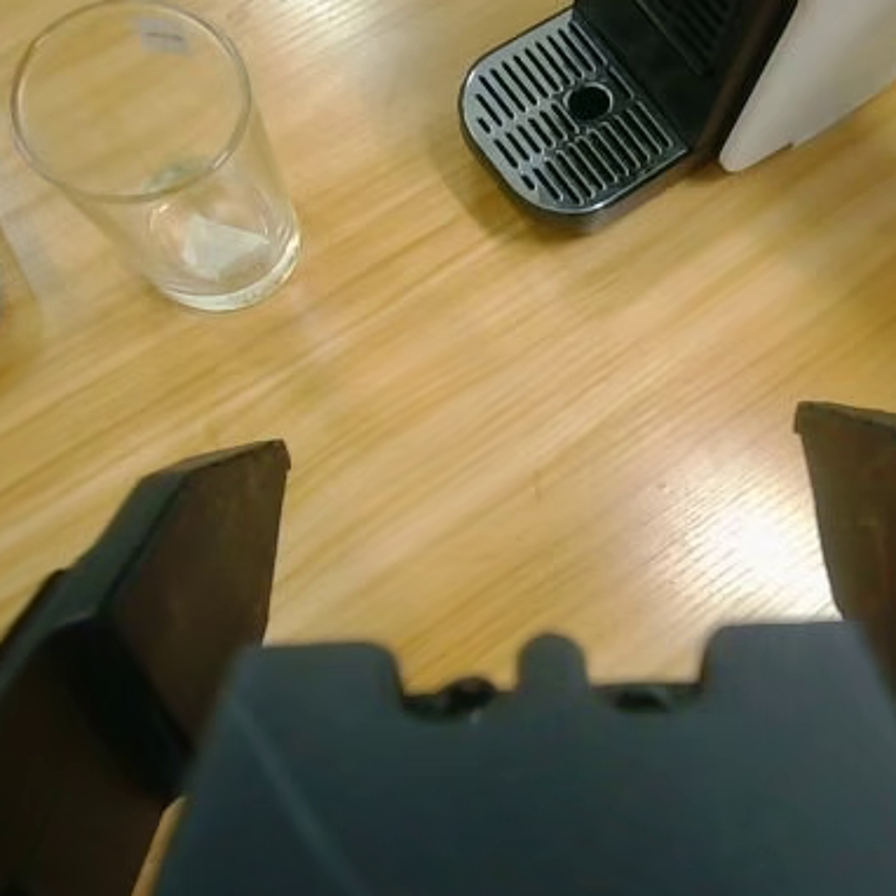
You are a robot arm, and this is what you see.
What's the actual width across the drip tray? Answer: 7.3cm
